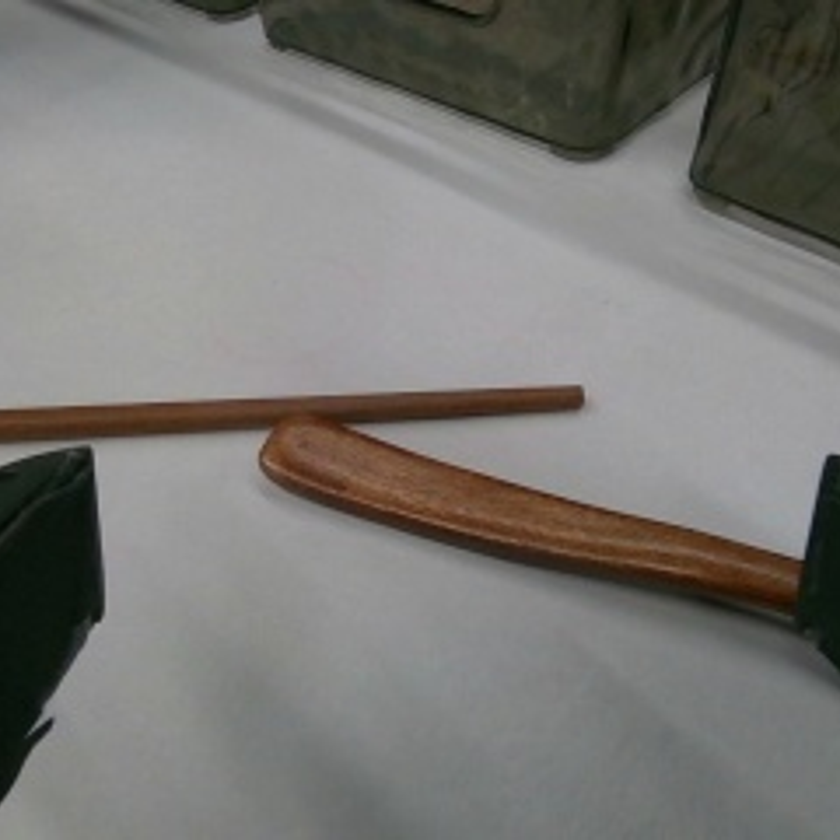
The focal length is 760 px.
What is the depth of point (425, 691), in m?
0.123
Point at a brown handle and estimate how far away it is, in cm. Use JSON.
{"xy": [488, 516], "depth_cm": 13.7}
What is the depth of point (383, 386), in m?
0.168
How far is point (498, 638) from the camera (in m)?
0.128
